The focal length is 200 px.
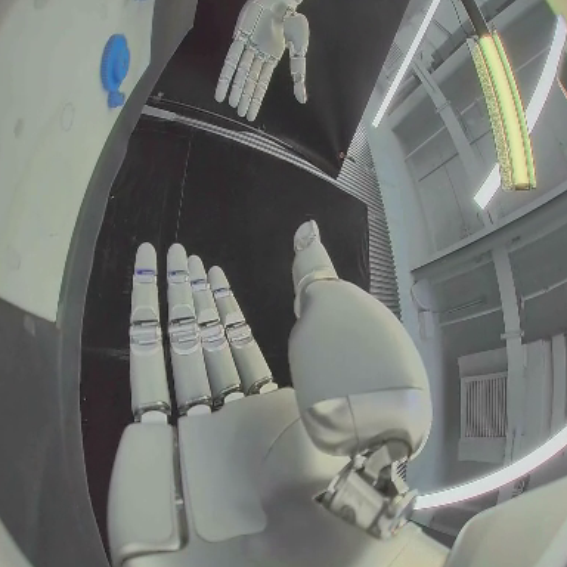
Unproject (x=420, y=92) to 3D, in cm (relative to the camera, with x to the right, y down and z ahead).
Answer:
(176.3, -193.3, 171.4)

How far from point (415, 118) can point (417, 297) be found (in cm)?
197.9

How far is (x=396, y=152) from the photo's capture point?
2.06 metres

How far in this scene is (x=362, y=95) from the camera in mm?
854

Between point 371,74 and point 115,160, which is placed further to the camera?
point 371,74

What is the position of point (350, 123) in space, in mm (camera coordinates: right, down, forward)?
(395, -743, 972)

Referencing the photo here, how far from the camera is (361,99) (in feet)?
2.86

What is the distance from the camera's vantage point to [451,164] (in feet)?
5.63

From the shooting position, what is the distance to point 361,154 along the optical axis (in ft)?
5.21

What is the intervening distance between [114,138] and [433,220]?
106.82 inches

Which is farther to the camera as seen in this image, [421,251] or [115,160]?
[421,251]

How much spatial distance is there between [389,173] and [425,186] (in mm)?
738

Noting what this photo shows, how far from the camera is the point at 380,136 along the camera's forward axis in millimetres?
1929

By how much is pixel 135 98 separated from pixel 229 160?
0.66 metres

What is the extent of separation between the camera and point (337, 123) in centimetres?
96.5

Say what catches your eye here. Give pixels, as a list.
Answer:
- gear (115,68)

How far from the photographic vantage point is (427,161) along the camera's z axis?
198.5 centimetres
